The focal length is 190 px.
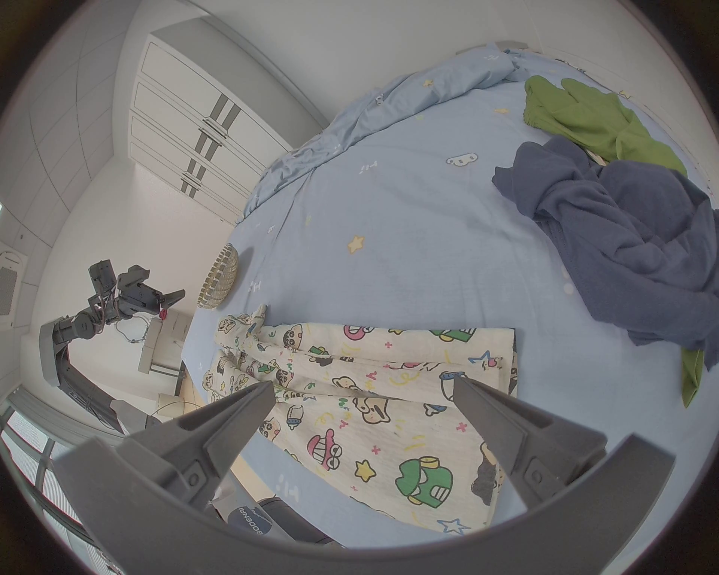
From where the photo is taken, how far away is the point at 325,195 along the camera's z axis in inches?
19.14

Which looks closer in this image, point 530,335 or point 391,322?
point 530,335

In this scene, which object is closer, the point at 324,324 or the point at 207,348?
the point at 324,324

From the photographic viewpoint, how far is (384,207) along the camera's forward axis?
1.062 feet

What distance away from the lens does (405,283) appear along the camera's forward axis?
0.236m

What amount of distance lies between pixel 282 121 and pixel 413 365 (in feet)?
5.476

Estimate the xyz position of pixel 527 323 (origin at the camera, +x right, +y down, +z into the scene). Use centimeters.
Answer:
(15.2, 3.2, 13.9)

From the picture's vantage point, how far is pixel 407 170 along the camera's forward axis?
1.094 ft

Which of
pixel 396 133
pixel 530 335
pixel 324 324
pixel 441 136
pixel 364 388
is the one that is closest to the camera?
pixel 530 335

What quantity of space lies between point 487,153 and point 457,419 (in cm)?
36.6

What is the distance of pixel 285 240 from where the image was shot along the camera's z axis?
20.14 inches

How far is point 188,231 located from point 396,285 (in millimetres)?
2761

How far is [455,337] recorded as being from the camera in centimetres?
16.7

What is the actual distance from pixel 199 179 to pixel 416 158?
217.5 centimetres

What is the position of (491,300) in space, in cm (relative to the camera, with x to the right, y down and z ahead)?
(13.0, 1.1, 16.8)

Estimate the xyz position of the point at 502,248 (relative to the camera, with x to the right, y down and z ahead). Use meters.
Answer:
(0.156, -0.043, 0.179)

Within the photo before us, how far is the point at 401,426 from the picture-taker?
0.148 metres

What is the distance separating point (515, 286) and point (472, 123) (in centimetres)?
37.1

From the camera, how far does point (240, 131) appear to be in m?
1.014

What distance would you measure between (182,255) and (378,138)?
107.60 inches

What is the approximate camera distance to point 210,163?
125.9 centimetres

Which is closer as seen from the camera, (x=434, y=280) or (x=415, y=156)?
(x=434, y=280)

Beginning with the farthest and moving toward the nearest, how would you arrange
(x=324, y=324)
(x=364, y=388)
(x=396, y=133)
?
1. (x=396, y=133)
2. (x=324, y=324)
3. (x=364, y=388)
